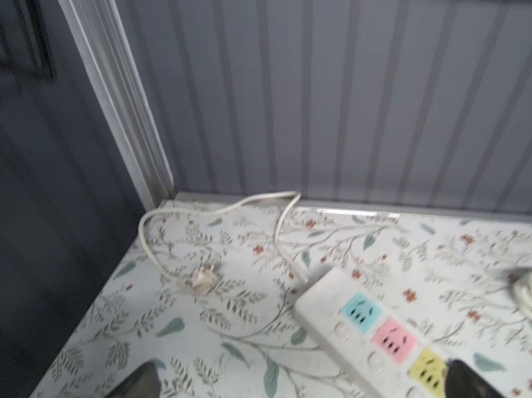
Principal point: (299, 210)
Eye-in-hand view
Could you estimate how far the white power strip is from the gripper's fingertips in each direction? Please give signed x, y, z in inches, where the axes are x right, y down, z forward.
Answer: 3.6, 3.4, 7.4
